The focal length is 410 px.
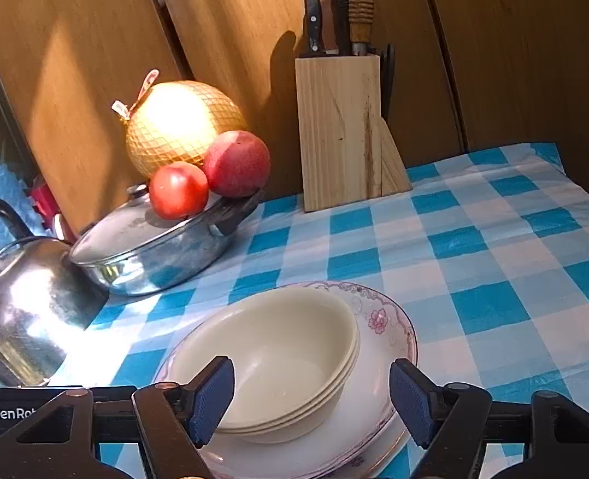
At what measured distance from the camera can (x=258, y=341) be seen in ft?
0.903

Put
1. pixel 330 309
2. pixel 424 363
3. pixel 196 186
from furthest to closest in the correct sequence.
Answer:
pixel 196 186
pixel 424 363
pixel 330 309

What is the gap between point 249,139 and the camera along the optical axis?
0.493 metres

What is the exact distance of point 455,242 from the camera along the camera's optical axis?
0.405 metres

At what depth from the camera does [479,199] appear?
18.69 inches

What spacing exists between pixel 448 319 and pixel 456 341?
28mm

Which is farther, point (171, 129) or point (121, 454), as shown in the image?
point (171, 129)

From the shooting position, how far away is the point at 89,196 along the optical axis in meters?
0.734

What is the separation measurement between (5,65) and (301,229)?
681 millimetres

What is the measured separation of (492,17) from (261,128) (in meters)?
0.400

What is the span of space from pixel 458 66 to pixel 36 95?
74.5cm

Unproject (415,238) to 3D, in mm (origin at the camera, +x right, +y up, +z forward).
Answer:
(134, 2, 440)

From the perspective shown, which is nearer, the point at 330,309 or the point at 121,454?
the point at 330,309

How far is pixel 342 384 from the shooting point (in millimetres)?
198

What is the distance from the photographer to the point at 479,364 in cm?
25.6

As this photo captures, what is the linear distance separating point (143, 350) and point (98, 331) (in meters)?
0.117

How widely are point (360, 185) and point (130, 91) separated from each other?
41.6 centimetres

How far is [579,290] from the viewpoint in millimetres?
278

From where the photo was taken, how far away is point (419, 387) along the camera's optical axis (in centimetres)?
10.0

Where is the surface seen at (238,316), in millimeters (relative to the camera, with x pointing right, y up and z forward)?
(-39, -53, 277)

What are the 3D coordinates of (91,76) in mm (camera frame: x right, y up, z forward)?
(-358, 291, 614)

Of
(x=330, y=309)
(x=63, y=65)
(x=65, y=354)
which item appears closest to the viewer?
(x=330, y=309)

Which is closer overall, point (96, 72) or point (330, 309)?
point (330, 309)
